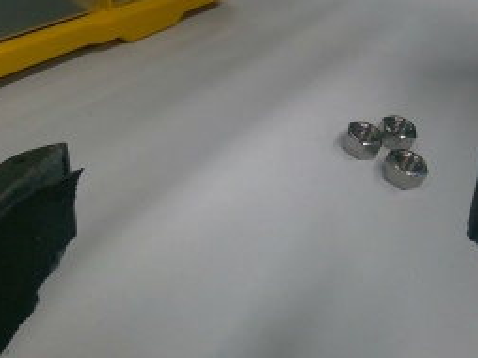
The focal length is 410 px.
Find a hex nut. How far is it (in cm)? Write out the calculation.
Position in the image: (399, 134)
Edges: (382, 131), (416, 131)
Size in pixels = 416 - 382 = 34 px
Physical size ≈ 2.1 cm
Depth = focal length * physical size / size in pixels = 410 * 2.1 / 34 = 25.3 cm
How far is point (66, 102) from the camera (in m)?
0.24
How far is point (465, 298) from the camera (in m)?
0.18
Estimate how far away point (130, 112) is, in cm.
24.6
